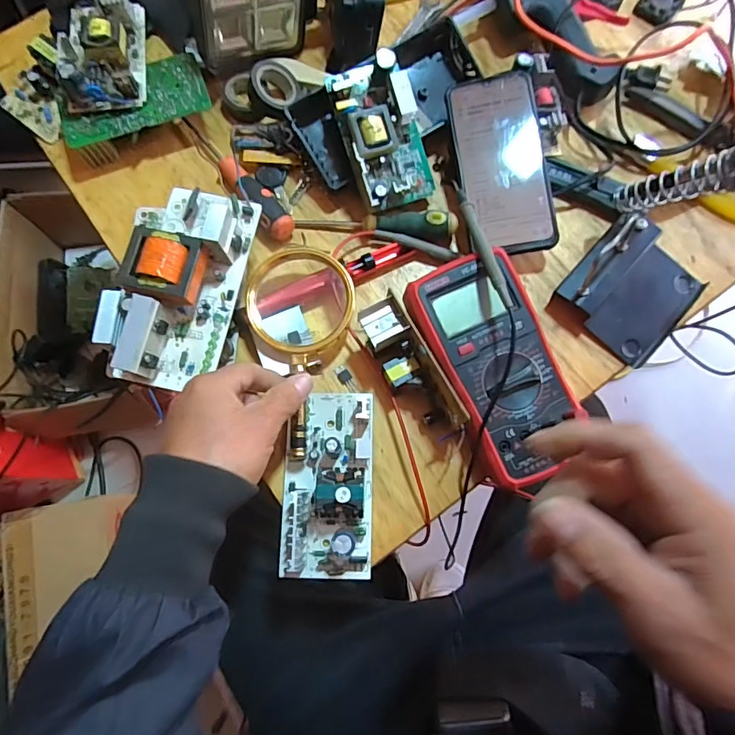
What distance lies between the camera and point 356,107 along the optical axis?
41.9cm

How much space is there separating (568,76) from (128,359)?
0.468 m

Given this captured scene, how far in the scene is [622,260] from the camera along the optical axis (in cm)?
42.3

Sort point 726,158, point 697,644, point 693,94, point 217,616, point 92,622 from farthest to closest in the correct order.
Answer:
point 693,94, point 726,158, point 217,616, point 92,622, point 697,644

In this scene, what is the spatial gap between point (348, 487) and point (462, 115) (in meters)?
0.341

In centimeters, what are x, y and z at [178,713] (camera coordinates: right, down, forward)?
(-9.7, 17.7, 24.7)

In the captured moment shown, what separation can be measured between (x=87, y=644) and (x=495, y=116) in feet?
1.579

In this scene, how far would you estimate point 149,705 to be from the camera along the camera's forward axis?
24.1 cm

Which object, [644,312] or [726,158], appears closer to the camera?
[726,158]

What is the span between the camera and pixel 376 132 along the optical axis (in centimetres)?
41.6

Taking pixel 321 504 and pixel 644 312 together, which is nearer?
pixel 321 504

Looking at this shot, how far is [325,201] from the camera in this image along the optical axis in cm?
46.3

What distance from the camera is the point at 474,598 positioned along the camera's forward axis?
1.690 feet

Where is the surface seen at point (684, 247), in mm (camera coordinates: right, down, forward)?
(296, -112, 450)

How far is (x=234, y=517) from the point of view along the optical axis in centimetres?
47.4

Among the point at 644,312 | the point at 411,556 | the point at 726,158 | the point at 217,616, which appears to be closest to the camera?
the point at 217,616

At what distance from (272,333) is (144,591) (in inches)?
8.48

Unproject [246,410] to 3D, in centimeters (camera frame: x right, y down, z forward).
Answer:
(-8.0, 2.8, 31.8)

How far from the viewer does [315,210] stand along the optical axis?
0.460m

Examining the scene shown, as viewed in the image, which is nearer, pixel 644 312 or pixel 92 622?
pixel 92 622

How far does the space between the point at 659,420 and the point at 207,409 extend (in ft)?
3.104

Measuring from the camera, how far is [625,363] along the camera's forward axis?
423 mm

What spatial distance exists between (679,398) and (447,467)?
776 mm
